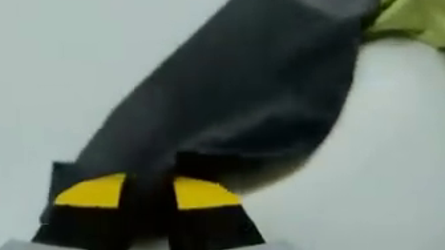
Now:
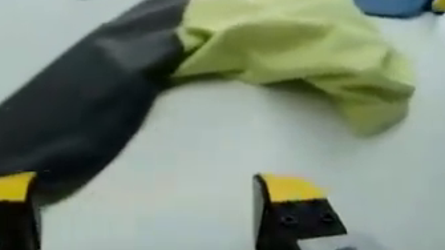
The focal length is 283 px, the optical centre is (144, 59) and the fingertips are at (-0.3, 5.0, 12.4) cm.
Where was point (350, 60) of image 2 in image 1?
out of view
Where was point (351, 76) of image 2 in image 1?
out of view
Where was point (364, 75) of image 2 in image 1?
out of view
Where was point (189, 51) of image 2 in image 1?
[384, 3]
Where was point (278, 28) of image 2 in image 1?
out of view
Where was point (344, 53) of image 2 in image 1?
out of view
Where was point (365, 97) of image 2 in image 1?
out of view
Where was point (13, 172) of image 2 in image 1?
[211, 149]
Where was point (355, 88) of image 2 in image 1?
out of view
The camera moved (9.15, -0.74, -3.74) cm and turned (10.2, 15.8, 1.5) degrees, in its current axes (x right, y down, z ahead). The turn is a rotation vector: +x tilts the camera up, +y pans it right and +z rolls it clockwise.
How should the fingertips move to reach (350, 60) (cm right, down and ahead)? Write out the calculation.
Match in image 1: out of view, so can't triangulate
Depth ≈ 16.6 cm
Right of the camera ≈ 15.0 cm
Down from the camera ≈ 0.1 cm
From the fingertips = (right, down, depth) − fingertips = (15.0, 0.1, 16.6) − (-0.3, 5.0, 12.4) = (15.3, -4.9, 4.2) cm
Between the fingers? no
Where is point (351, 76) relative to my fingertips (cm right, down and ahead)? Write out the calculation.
Match in image 1: out of view, so can't triangulate
Depth ≈ 16.3 cm
Right of the camera ≈ 14.9 cm
Down from the camera ≈ 1.2 cm
From the fingertips = (right, down, depth) − fingertips = (14.9, 1.2, 16.3) − (-0.3, 5.0, 12.4) = (15.2, -3.8, 3.9) cm
Between the fingers? no
